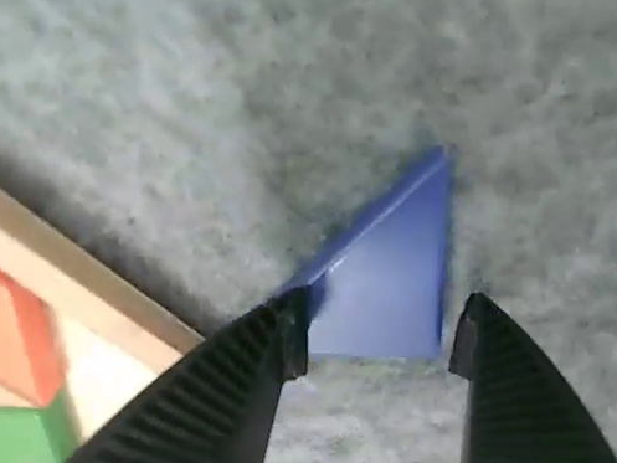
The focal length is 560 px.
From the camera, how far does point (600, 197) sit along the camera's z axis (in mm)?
107

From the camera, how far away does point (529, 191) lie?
108 millimetres

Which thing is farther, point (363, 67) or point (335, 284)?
point (335, 284)

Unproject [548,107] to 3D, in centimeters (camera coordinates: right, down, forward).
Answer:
(4.2, -2.2, 9.8)

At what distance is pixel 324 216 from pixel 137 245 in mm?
41

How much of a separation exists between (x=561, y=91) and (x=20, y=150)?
0.102 meters

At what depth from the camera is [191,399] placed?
94 mm

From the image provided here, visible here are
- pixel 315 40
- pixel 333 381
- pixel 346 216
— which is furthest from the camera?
pixel 333 381

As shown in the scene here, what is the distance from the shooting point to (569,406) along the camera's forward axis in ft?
0.297

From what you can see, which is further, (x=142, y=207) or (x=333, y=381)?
(x=333, y=381)

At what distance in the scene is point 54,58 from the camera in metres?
0.100

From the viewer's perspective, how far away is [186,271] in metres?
0.126

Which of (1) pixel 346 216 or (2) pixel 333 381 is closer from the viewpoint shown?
(1) pixel 346 216

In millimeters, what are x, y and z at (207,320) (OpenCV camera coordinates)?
(-24, 21, 135)

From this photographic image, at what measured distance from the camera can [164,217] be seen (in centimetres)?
11.8

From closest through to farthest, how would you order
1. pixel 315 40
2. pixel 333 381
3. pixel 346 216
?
pixel 315 40, pixel 346 216, pixel 333 381

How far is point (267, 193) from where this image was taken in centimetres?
11.3

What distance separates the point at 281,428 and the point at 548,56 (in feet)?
0.364

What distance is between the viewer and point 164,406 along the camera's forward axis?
92 millimetres

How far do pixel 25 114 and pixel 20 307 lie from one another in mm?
43

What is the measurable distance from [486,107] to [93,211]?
81 mm

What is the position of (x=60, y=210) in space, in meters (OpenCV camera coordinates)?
(-0.052, -0.004, 0.120)
